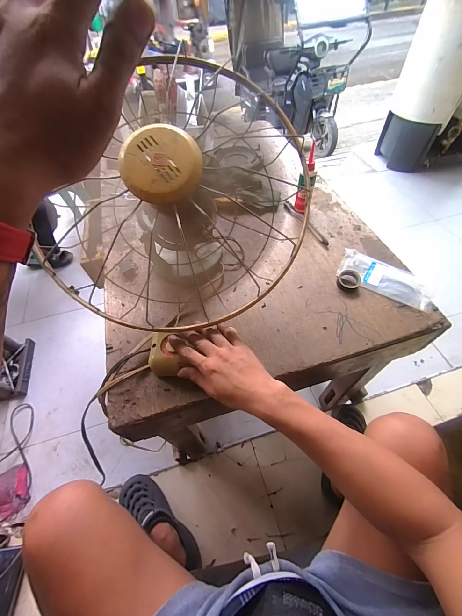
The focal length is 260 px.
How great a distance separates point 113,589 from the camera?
1.082 ft

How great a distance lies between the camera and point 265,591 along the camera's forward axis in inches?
13.99

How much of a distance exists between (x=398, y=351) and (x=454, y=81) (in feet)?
6.678

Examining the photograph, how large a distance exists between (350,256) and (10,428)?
137.8 centimetres

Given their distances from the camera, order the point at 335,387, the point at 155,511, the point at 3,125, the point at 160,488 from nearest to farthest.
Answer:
the point at 3,125 → the point at 155,511 → the point at 160,488 → the point at 335,387

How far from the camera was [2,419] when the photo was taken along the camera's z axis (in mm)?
1077

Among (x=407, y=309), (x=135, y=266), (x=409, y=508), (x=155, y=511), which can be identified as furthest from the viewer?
(x=155, y=511)

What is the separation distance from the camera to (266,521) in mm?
730

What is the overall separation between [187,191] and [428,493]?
17.91 inches

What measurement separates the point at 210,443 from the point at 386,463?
31.96 inches

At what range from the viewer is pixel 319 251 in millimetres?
617

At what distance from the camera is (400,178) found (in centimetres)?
194.6

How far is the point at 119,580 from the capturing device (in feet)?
1.104

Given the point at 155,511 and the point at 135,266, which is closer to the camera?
the point at 135,266

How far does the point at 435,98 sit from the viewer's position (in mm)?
1646

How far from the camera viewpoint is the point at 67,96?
149 millimetres

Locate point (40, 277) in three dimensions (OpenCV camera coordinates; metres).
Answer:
(-1.110, -0.176, 1.544)

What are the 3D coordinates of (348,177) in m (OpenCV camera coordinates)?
(0.913, -1.018, 2.060)

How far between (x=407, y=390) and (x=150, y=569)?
2.938ft

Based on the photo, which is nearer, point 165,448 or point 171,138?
point 171,138

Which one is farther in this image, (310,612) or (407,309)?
(407,309)

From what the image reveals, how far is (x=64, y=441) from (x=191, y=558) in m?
0.673

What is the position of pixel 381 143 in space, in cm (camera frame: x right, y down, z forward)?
(117.7, -128.3, 206.4)
